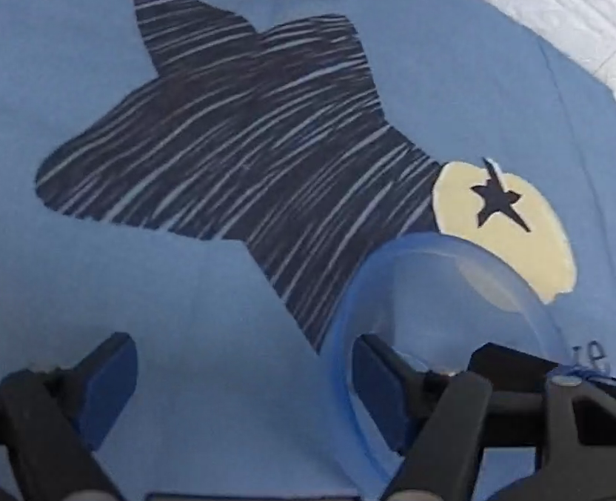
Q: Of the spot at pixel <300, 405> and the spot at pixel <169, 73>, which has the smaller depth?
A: the spot at pixel <300, 405>
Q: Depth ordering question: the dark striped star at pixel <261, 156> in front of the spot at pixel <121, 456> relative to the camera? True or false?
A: false
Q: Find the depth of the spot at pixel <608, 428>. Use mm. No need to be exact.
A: 82 millimeters
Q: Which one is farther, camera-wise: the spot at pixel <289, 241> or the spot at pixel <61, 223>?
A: the spot at pixel <289, 241>
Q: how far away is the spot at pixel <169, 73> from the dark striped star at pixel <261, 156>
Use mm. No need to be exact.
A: 58 millimeters
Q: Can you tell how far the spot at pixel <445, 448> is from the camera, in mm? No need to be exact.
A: 77 millimeters
